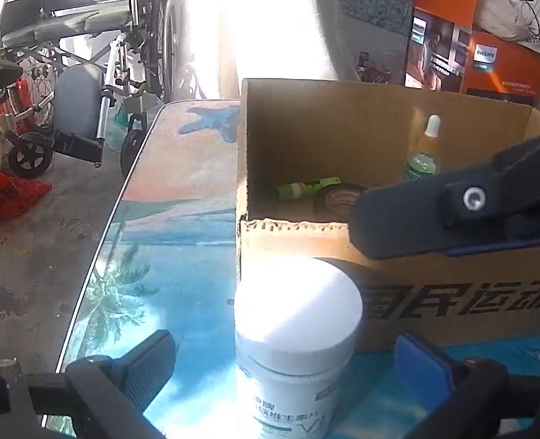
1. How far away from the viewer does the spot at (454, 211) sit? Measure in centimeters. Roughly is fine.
Estimated at 9 centimeters.
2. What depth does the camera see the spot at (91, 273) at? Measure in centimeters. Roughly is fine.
Estimated at 33 centimeters.
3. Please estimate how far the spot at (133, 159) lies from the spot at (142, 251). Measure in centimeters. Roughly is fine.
It's about 101 centimeters.
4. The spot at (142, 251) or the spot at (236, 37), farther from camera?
I'd go with the spot at (236, 37).
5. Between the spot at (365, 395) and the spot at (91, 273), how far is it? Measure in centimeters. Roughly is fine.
Close to 24 centimeters.
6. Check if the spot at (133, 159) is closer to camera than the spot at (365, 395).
no
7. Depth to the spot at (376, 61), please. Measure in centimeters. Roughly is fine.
I'd say 203 centimeters.
